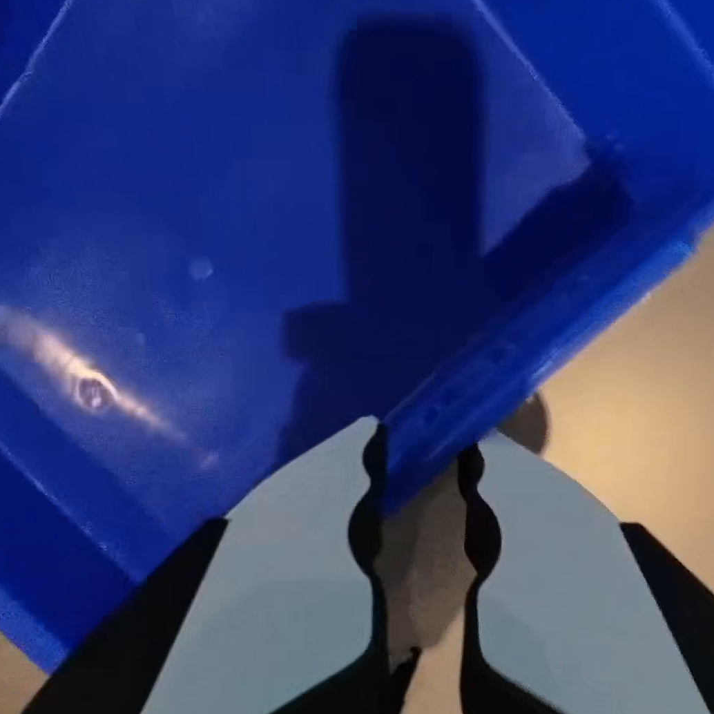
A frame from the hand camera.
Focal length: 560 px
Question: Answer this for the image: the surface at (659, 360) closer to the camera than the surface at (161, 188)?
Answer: yes

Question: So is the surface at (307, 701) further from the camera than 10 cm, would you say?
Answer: no

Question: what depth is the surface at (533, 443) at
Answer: 20.8 cm

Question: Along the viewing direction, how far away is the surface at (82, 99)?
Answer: 23.4 cm

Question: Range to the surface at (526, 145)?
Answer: 19.8 cm

